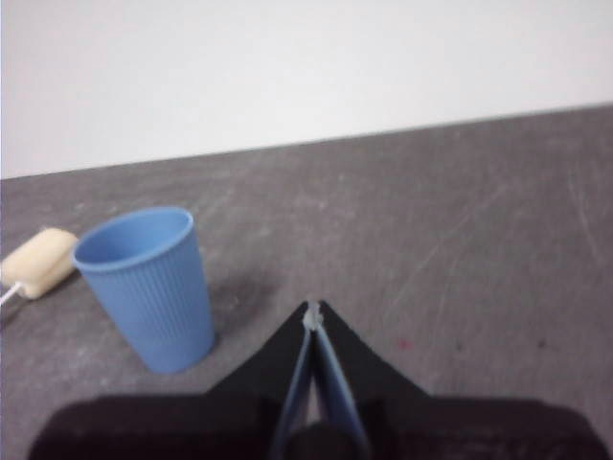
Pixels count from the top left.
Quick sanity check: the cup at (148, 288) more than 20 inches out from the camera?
no

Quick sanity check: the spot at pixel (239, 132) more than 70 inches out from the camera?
no

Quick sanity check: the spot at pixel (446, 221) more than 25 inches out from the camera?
no

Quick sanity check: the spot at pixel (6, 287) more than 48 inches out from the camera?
no

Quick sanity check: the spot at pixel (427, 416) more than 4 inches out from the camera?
no

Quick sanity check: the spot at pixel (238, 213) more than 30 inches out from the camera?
no

